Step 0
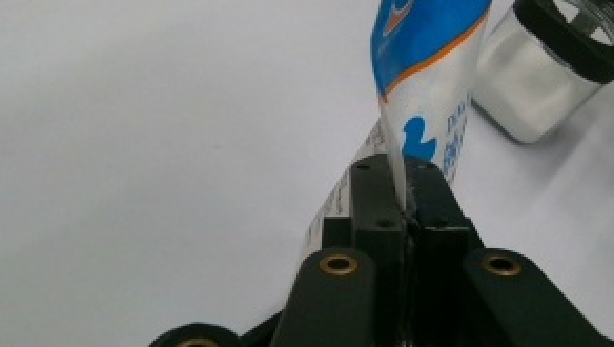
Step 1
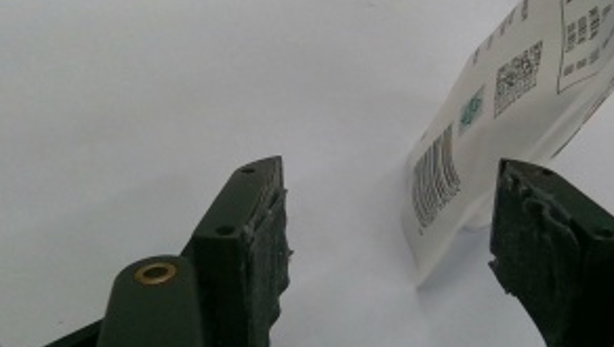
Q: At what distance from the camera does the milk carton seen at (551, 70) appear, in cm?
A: Around 10.4 cm
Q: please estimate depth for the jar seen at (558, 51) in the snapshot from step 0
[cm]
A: Around 24.4 cm
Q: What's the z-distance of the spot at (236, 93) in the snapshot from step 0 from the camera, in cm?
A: Around 25.7 cm
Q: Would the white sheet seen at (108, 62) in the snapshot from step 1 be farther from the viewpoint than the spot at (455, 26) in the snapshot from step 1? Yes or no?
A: No
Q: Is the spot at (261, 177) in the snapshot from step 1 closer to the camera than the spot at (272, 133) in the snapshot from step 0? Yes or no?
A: Yes
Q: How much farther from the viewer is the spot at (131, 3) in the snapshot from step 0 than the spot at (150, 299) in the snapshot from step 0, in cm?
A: Around 8.9 cm
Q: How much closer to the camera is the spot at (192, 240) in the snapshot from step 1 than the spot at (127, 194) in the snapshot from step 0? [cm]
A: 13.2 cm
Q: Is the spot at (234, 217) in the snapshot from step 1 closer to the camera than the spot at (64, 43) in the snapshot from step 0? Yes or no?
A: Yes
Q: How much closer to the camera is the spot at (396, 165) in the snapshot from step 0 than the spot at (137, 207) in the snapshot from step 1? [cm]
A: 4.8 cm
